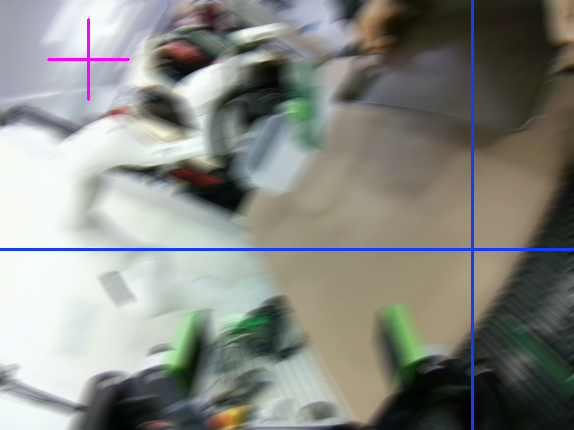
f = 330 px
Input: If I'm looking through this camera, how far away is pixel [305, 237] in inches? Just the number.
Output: 27.9
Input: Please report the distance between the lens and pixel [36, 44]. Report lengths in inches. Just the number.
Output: 79.8
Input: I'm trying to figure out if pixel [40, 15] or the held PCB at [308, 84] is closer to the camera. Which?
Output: held PCB at [308, 84]
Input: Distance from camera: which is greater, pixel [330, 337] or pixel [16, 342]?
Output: pixel [16, 342]
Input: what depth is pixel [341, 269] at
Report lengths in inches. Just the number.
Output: 22.5
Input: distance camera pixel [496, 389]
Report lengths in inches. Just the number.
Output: 3.1
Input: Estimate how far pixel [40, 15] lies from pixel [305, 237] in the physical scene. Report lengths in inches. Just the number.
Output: 114.4
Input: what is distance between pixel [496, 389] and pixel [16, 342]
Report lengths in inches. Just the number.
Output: 116.7
